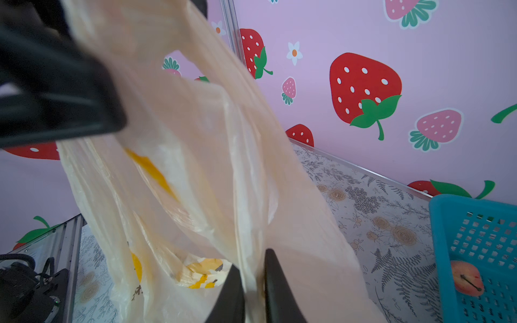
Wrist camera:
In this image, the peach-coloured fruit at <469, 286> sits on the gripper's right.
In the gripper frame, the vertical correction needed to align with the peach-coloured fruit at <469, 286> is 0.186 m down.
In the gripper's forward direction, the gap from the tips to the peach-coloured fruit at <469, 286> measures 0.089 m.
